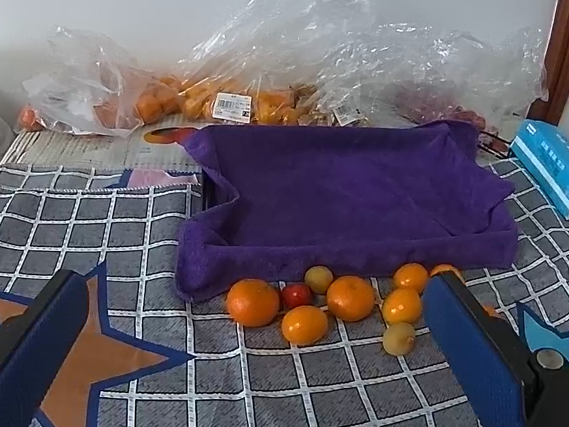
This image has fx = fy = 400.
The physical width of the large orange near 251,298 comes out to 4 cm.
Between the red fruit near 294,296 and the purple towel near 363,201, the more distant from the lens is the purple towel.
